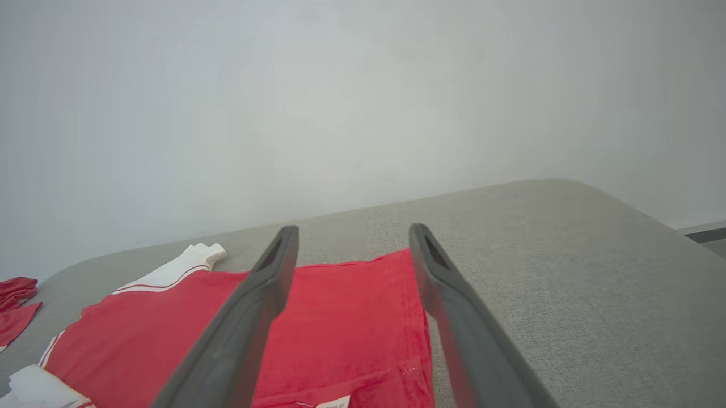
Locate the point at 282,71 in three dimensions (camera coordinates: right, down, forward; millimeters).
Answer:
(-162, -304, 538)

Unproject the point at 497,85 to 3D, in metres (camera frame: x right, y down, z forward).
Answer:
(0.261, -0.274, 0.534)

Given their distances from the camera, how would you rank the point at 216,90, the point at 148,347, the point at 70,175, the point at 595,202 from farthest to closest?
the point at 70,175, the point at 216,90, the point at 595,202, the point at 148,347

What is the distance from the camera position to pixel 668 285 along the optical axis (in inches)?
9.28

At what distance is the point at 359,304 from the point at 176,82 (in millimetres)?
601

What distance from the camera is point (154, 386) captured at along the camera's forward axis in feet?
0.791

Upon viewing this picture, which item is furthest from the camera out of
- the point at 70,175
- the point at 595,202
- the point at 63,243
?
the point at 63,243

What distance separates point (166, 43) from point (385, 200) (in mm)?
548

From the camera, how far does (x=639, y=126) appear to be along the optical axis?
0.553m

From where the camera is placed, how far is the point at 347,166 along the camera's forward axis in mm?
620

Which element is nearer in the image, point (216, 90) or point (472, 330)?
point (472, 330)

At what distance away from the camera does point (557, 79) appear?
1.718ft

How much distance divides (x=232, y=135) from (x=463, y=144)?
0.499 m

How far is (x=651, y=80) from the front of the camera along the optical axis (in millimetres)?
512

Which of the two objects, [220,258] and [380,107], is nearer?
[220,258]

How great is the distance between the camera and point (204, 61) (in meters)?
0.534

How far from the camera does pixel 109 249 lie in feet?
2.459

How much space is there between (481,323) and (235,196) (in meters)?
0.694

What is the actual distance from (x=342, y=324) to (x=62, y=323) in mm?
408

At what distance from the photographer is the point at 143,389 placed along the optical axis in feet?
0.801

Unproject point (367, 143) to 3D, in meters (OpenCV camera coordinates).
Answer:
(0.007, -0.176, 0.596)

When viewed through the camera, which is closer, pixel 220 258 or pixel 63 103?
pixel 220 258

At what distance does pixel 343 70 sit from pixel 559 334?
0.540 m
